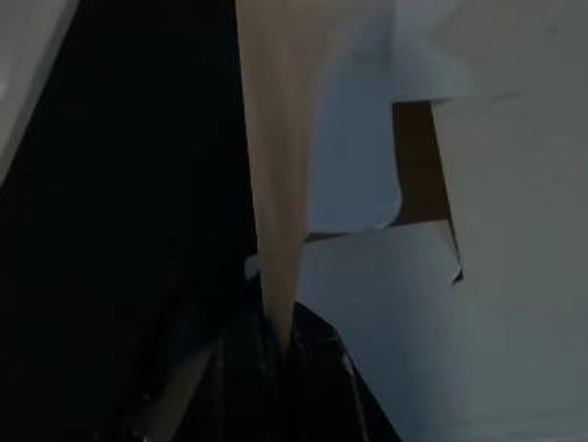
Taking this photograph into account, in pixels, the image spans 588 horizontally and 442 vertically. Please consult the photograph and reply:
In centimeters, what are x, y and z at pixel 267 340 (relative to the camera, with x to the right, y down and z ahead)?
(-0.4, 1.6, 9.0)

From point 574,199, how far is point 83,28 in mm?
543

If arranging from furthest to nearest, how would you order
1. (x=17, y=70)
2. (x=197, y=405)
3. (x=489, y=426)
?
(x=17, y=70), (x=489, y=426), (x=197, y=405)

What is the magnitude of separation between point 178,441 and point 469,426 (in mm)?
60

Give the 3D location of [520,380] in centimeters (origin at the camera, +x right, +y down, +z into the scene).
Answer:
(3.9, 2.8, 11.9)

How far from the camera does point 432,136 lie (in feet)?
0.425

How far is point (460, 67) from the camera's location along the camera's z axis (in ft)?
0.439

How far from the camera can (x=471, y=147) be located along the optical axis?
13.0 centimetres

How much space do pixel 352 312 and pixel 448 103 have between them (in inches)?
1.75

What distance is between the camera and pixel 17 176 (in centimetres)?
59.1

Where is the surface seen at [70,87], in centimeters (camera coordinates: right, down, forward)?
(-20.2, -12.1, 59.1)

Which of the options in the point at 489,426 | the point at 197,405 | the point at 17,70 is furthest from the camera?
the point at 17,70

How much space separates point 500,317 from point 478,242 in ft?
0.046

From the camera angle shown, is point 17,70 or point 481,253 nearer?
point 481,253

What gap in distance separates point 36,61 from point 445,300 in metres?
0.544

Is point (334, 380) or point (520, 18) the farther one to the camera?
point (520, 18)

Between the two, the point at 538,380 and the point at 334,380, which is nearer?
the point at 334,380

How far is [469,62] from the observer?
134 mm

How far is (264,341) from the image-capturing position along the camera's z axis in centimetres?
8.8

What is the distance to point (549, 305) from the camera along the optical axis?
124 mm

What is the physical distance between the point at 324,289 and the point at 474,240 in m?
0.030

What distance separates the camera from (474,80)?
13.4 centimetres

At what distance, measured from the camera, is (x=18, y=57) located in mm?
574
